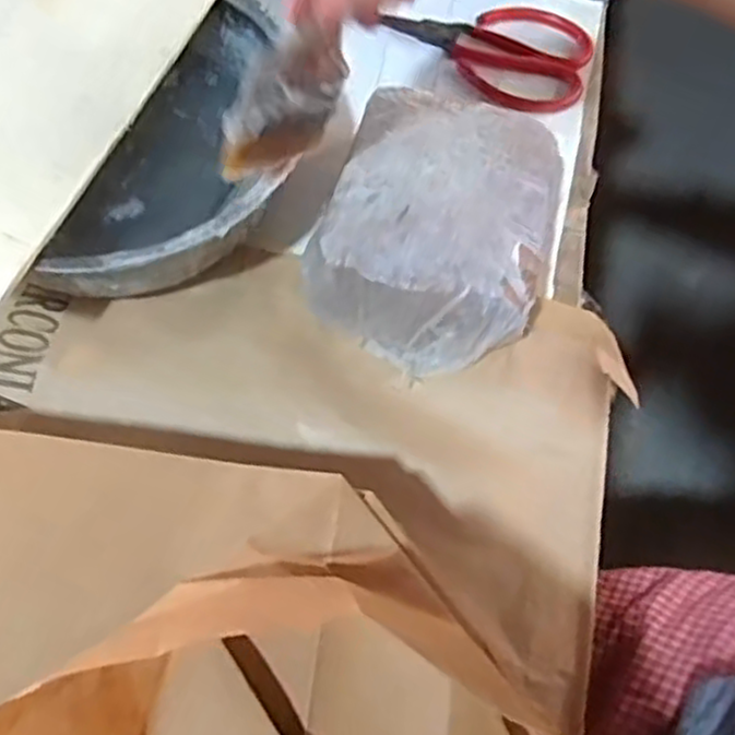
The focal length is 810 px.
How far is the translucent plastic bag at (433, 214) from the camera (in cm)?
45.4
